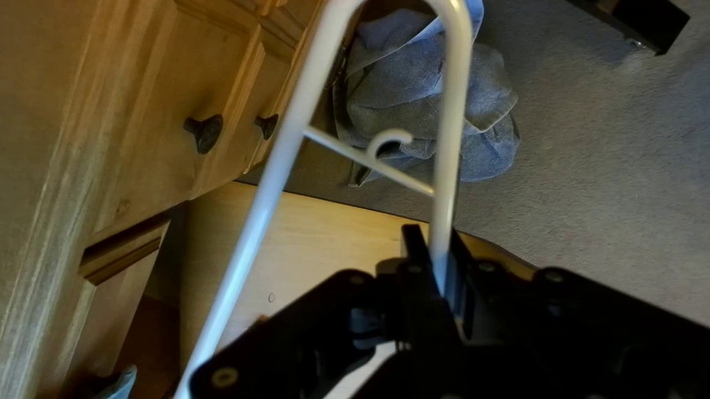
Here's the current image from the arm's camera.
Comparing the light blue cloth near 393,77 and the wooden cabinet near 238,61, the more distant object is the light blue cloth.
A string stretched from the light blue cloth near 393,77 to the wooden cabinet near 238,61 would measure 0.441 metres.
